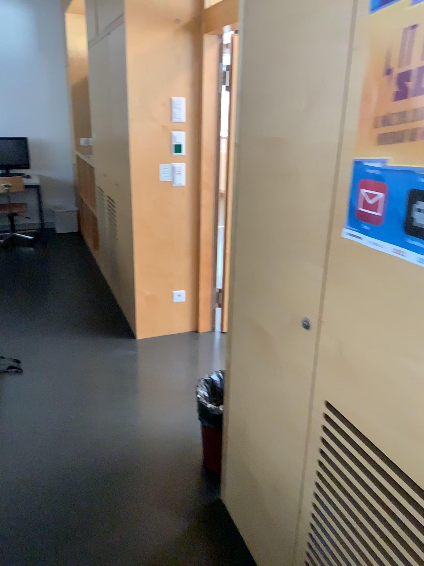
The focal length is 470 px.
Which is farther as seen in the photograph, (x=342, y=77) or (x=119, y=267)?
(x=119, y=267)

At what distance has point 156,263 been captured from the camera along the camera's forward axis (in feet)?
10.8

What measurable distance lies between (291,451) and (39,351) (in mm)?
2282

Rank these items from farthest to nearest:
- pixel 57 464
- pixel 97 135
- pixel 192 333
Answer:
pixel 97 135, pixel 192 333, pixel 57 464

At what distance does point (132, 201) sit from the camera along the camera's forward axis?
311cm

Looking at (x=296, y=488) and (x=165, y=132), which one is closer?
(x=296, y=488)

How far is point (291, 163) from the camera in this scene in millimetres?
1229

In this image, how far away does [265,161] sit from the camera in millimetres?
1361

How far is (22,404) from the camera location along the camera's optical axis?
8.56 feet

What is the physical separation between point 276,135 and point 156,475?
1.59m

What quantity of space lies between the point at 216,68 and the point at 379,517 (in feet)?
8.82

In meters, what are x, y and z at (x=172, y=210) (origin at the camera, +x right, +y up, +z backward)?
(-0.27, 0.46, -3.22)

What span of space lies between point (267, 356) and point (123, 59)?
2194 millimetres

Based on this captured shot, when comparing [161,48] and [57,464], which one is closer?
[57,464]

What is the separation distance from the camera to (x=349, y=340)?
1077mm

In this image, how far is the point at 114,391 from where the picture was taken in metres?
2.76

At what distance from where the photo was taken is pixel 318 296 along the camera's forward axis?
118 cm

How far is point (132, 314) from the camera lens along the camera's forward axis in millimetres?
3391

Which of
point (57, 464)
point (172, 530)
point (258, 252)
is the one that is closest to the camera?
point (258, 252)

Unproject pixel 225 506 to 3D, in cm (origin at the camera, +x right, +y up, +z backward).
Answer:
(6, -95, -195)

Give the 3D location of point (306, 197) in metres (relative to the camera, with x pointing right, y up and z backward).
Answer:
(0.24, 0.20, -1.18)

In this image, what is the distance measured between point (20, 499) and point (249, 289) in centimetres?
136

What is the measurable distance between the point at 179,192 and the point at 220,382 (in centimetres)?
165
